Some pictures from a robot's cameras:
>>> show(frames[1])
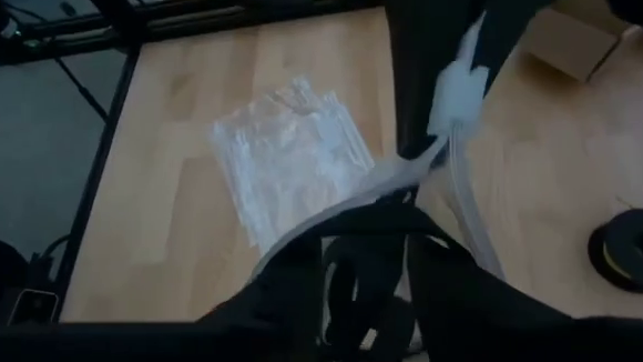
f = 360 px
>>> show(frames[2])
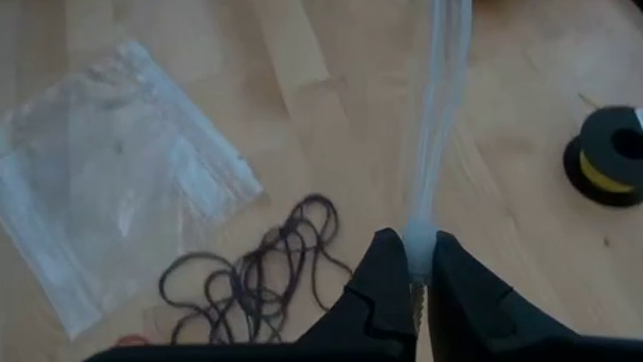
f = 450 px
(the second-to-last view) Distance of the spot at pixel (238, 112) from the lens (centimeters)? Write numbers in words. forty-eight centimetres
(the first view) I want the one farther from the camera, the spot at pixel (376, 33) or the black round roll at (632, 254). the spot at pixel (376, 33)
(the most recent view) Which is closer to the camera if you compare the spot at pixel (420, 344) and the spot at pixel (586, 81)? the spot at pixel (420, 344)
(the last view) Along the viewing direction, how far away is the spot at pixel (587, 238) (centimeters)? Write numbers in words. twenty-nine centimetres
